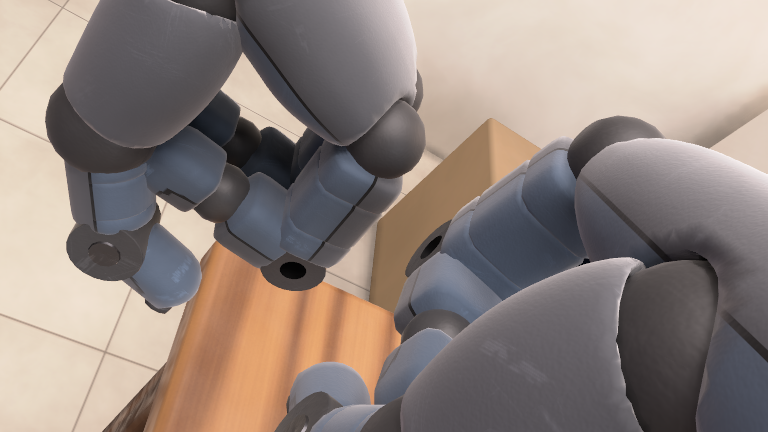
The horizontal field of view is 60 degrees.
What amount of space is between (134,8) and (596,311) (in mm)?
94

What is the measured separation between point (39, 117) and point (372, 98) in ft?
4.875

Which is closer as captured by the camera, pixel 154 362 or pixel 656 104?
pixel 154 362

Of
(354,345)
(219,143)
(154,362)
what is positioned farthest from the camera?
(154,362)

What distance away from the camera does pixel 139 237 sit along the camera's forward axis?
0.155 m

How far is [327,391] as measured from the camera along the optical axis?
124mm

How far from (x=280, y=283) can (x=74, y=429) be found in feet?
3.714

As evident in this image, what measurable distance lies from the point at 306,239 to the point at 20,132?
1426mm

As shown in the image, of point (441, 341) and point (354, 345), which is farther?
point (354, 345)

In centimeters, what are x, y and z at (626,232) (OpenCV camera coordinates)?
(3.1, 0.2, 8.6)

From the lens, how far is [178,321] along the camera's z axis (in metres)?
1.346

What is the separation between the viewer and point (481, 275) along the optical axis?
0.131 metres

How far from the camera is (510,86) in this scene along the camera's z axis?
1.989 m

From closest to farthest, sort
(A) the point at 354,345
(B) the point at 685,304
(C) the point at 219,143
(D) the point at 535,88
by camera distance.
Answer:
(B) the point at 685,304 → (C) the point at 219,143 → (A) the point at 354,345 → (D) the point at 535,88

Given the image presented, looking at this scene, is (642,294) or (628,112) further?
(628,112)

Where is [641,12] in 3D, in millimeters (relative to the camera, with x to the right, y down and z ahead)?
(691, -546, 1783)

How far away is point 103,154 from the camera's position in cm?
13.7

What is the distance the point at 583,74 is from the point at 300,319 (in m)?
1.585

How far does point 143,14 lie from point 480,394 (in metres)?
0.088

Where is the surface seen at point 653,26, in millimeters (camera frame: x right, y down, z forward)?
(734, -516, 1810)

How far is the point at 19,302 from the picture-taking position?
1.187 m

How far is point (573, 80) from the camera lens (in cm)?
195.7

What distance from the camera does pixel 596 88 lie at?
1.972 meters
